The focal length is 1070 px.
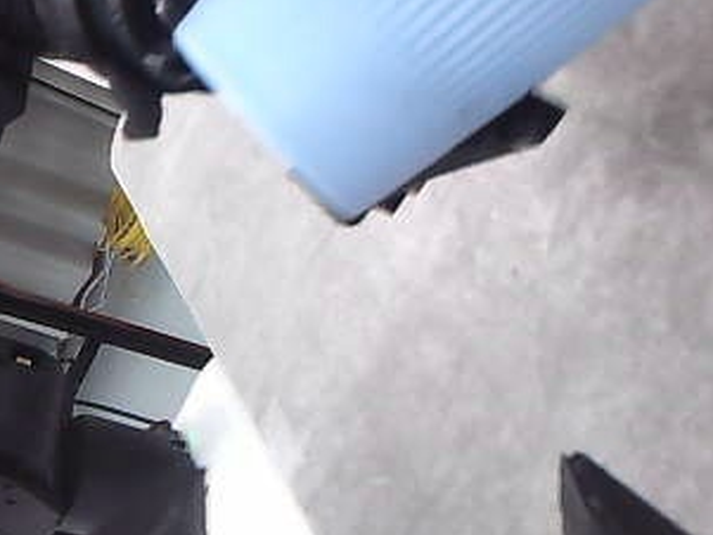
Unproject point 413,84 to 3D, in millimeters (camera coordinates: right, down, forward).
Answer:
(11, -36, 211)

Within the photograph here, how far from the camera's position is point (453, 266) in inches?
16.90

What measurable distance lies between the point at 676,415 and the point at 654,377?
0.050ft

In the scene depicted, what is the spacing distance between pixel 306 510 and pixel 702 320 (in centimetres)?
21.3

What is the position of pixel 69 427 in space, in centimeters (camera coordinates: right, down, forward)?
(-14.5, 8.1, 54.7)

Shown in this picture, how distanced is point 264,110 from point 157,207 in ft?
1.806

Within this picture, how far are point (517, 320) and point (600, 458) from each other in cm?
7.0

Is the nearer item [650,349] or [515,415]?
[650,349]

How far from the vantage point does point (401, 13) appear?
20.2 cm

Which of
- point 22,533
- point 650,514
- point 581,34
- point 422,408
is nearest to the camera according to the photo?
point 650,514

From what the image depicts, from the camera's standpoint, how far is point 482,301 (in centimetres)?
40.6

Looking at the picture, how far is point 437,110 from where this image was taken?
0.704ft

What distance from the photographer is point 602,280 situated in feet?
1.162

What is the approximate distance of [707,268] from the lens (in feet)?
1.047

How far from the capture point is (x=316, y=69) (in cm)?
21.2

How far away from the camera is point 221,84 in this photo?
22.1 centimetres

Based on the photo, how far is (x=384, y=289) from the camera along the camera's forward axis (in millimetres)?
468

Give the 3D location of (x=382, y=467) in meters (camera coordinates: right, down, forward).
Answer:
(0.010, 0.079, 0.427)

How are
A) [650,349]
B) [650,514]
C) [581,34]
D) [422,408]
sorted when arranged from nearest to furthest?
[650,514], [581,34], [650,349], [422,408]

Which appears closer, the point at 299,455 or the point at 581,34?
the point at 581,34

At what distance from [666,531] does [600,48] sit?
1.032ft

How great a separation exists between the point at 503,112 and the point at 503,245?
6.49 inches
